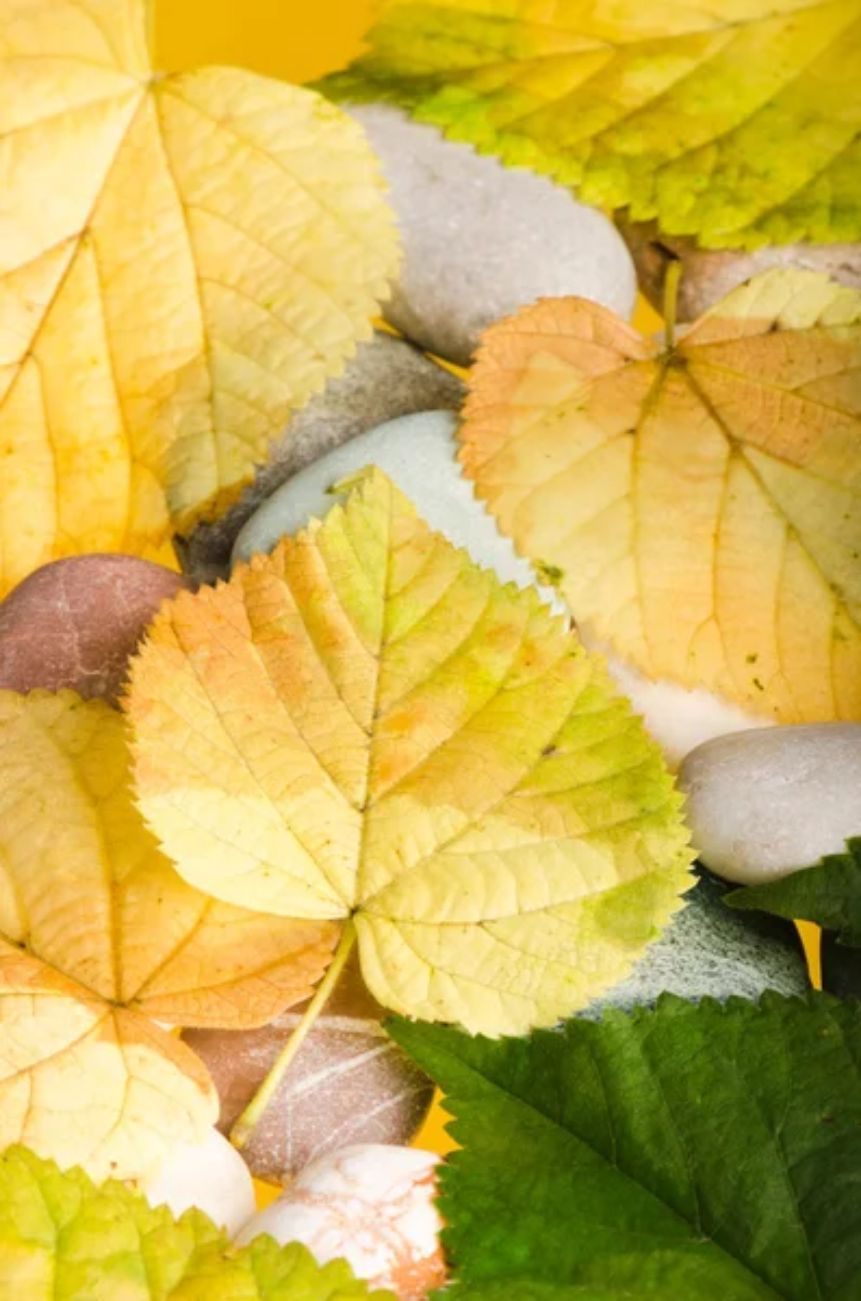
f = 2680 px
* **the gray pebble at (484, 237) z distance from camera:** 38.2 cm
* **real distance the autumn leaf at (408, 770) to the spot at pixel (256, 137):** 10.0 cm
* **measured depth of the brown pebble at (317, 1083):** 33.6 cm
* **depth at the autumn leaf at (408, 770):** 32.7 cm
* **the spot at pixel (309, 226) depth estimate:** 37.2 cm
